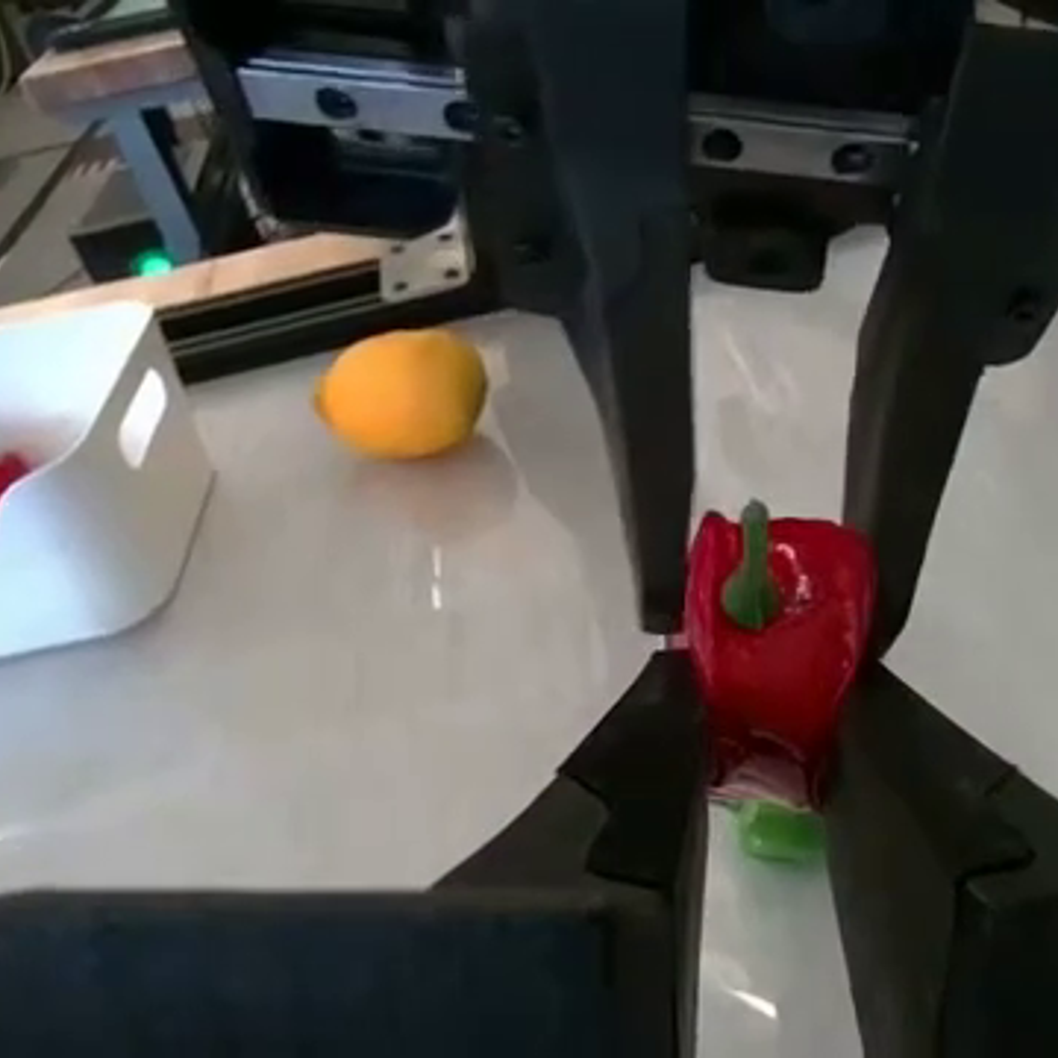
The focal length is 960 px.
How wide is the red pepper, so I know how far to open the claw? 1.7 cm.
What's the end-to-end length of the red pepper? 2.9 cm.
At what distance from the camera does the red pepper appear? 9.6 cm.
